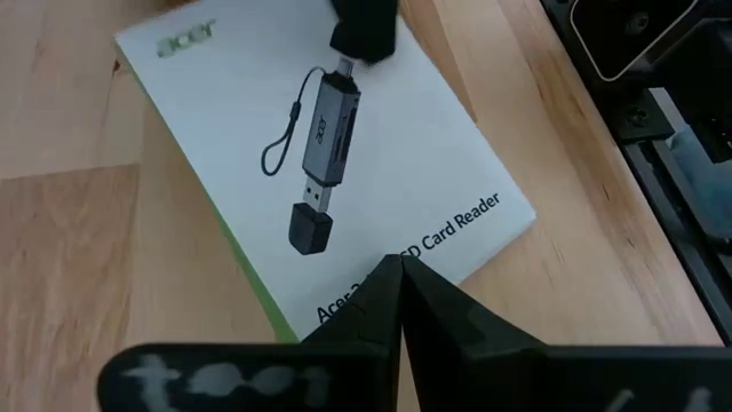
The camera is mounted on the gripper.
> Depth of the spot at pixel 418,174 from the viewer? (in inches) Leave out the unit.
4.4
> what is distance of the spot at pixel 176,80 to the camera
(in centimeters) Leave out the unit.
10.8
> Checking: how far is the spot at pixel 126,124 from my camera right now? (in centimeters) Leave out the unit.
13.2
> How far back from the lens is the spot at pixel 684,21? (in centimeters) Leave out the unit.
12.6
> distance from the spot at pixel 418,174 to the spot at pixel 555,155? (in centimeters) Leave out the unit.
6.0
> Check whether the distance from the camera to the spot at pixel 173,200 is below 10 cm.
No.
